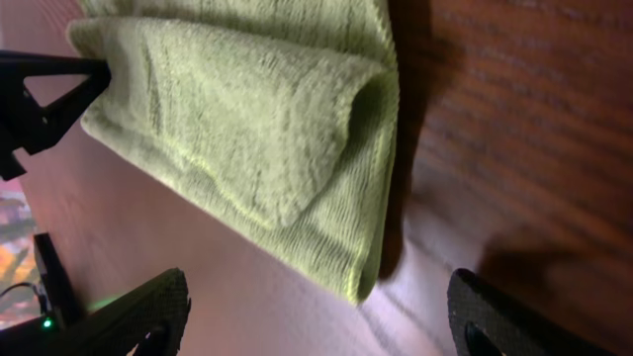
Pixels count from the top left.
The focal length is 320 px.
> How far off is pixel (x=276, y=309) from whoever took this picture?
about 6.6 in
> camera to pixel (x=404, y=17) distance pls
about 4.1 in
> depth of pixel (x=65, y=265)
about 20.3 in
